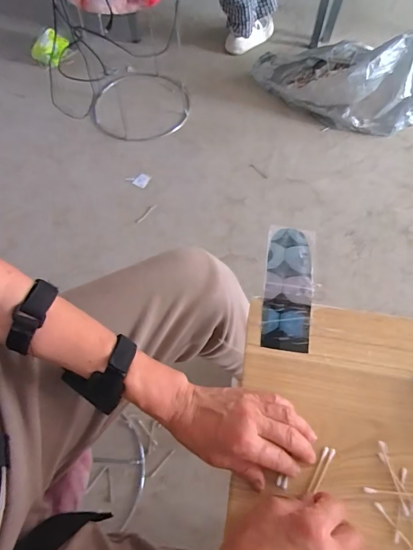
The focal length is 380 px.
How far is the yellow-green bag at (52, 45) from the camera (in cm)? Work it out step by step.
Edge pixels: (60, 34), (39, 63)
True size ≈ 14.1 cm
Apparent size = √((60 - 39)² + (63 - 34)²) = 36 px
Depth = focal length × true size / apparent size = 380 × 14.1 / 36 = 148.8 cm
